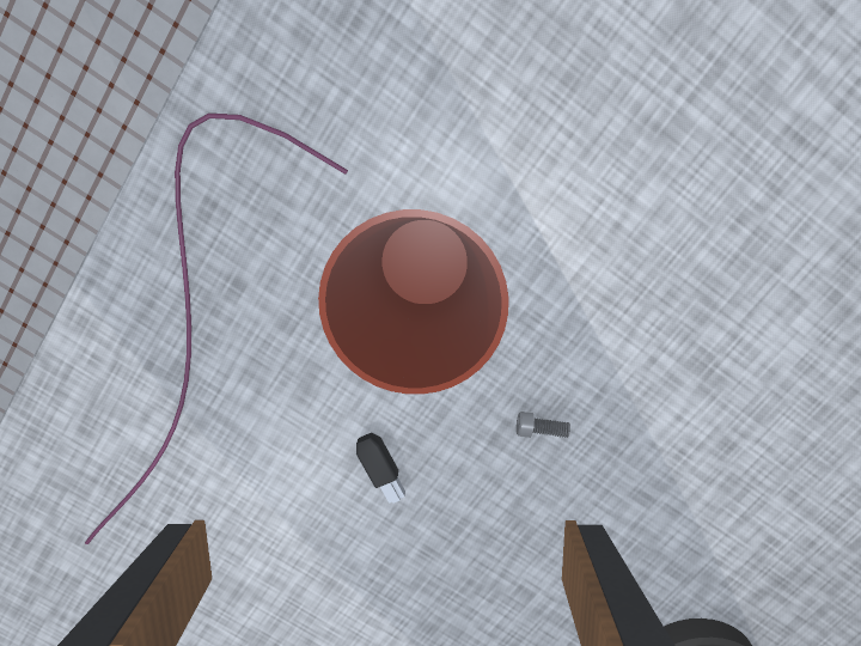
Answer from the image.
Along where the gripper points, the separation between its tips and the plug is 244 mm.
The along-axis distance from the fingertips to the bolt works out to 244 mm.
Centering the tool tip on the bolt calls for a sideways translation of 74 mm right.
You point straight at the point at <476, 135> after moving 31 mm right and 81 mm up.
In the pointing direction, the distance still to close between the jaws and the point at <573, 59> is 253 mm.
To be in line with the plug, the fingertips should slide 28 mm left.
